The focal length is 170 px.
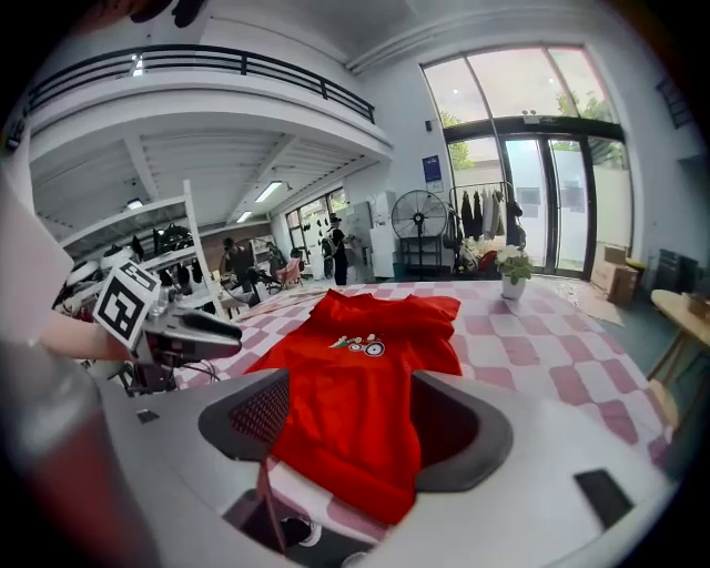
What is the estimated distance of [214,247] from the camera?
4.68 m

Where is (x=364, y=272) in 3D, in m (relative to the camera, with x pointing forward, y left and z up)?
(3.688, -0.328, 0.385)

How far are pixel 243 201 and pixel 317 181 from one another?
2.04 metres

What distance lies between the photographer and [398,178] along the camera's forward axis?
2849 mm

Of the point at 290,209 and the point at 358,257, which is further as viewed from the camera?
the point at 290,209

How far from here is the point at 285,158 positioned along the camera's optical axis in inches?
96.99

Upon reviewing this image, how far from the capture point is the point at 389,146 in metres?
2.68

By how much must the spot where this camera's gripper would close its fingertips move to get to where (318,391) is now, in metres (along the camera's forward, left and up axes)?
(0.136, 0.042, -0.109)

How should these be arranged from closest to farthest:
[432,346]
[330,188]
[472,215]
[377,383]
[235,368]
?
1. [377,383]
2. [432,346]
3. [235,368]
4. [472,215]
5. [330,188]

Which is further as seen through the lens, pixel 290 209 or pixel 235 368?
pixel 290 209

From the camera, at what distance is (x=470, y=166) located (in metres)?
2.17

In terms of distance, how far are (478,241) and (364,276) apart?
235.9cm

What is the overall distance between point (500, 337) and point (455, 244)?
2.85 metres

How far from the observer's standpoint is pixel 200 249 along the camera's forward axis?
103.8cm

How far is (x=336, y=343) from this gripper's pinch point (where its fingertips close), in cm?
26.5

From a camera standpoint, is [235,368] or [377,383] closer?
[377,383]

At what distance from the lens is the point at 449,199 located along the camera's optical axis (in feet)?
7.97

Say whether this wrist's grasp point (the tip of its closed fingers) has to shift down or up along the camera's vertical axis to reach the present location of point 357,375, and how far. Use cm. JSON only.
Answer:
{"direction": "down", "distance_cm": 8.9}

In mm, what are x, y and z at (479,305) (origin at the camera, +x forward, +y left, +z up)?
(383, -350, -43)

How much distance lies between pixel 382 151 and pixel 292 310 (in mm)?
3359

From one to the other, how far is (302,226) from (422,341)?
5941 mm

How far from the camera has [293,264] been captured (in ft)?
15.47

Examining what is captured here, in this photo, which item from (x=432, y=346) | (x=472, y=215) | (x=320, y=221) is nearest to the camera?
(x=432, y=346)

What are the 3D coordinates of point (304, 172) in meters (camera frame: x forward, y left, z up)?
(3.310, 1.033, 2.691)

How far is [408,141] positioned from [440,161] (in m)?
0.75

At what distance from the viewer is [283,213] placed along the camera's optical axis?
5.39 meters

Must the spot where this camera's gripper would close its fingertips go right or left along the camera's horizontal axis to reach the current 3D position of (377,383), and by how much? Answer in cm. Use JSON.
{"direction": "right", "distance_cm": 5.0}
